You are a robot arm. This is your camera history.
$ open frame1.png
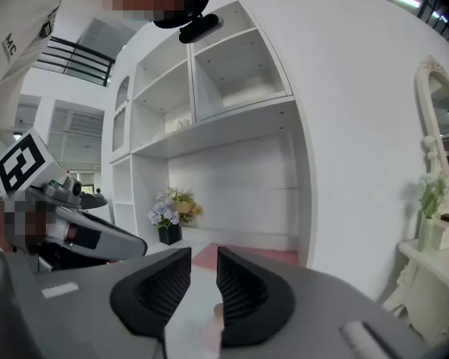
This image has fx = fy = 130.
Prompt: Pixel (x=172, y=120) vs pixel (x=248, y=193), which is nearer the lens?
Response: pixel (x=248, y=193)

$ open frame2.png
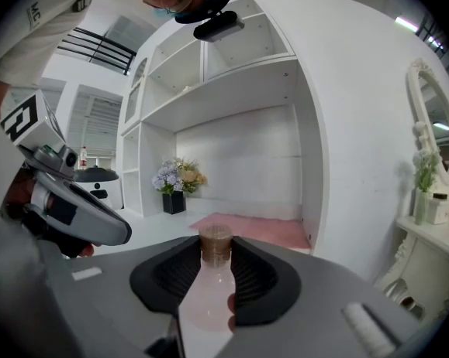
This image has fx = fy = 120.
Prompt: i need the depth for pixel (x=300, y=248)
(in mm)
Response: 253

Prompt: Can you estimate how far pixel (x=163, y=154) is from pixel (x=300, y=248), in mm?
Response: 747

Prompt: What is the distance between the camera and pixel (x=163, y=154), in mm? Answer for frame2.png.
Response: 630

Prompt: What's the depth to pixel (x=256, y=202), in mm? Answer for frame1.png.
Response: 572

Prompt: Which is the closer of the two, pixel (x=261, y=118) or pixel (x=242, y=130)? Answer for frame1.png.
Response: pixel (x=261, y=118)

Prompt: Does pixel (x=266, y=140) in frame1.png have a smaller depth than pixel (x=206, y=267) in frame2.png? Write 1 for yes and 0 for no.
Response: 0

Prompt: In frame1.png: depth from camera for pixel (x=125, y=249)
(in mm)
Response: 99

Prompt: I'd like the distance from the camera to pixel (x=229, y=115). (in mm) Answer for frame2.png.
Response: 534

